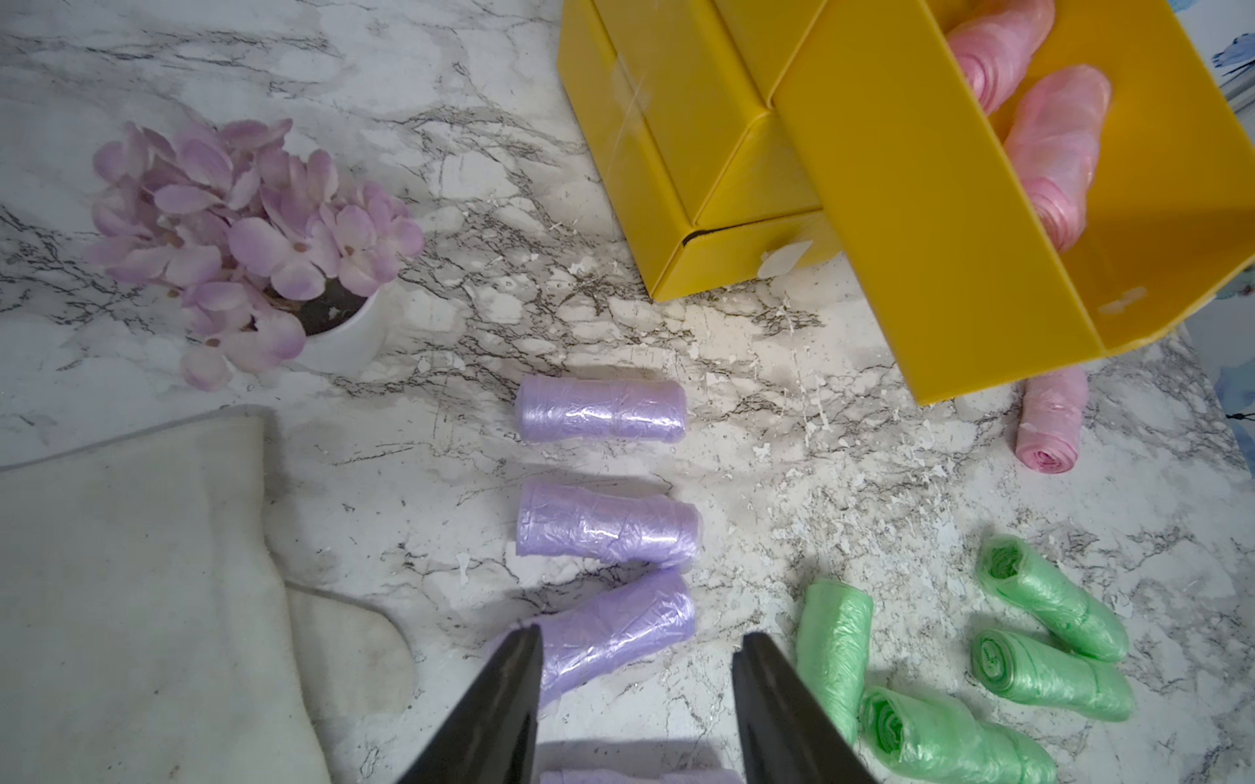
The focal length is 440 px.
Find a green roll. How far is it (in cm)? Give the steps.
Location: (1021, 578)
Edge pixels: (1040, 620), (1069, 580)
Apparent size = √((1069 - 1040)² + (620 - 580)²) = 49 px
Actual size ≈ 3.3 cm
Distance = focal length · actual size / apparent size = 440 · 3.3 / 49 = 29.6 cm
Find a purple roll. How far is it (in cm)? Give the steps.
Location: (564, 406)
Edge pixels: (516, 408), (686, 409)
Apparent size = √((686 - 516)² + (409 - 408)²) = 170 px
Actual size ≈ 10.0 cm
Distance = focal length · actual size / apparent size = 440 · 10.0 / 170 = 25.9 cm
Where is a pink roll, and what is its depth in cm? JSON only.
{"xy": [1056, 393], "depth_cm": 37.2}
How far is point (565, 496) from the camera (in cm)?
23.3
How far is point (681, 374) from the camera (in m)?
0.310
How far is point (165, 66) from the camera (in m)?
0.270
